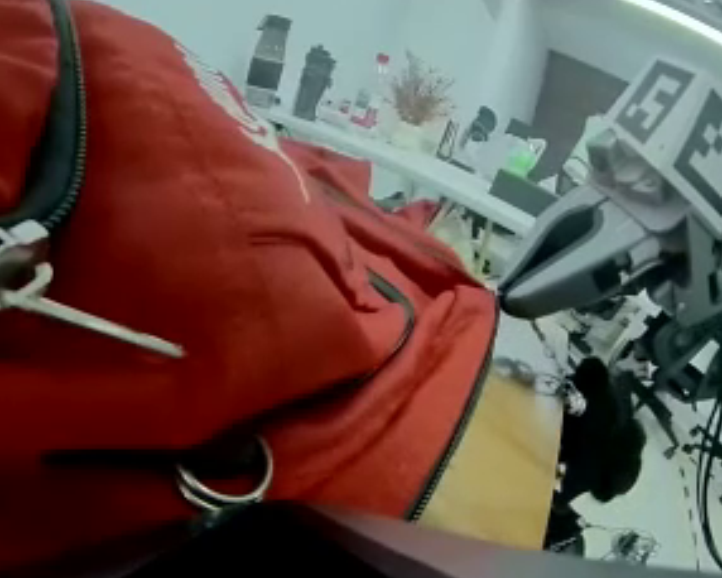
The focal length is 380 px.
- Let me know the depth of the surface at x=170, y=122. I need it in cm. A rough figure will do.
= 10
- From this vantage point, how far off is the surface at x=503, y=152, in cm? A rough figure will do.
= 201
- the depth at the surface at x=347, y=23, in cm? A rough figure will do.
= 133
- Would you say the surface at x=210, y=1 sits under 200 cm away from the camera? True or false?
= True
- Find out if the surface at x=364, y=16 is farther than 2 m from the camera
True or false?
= False
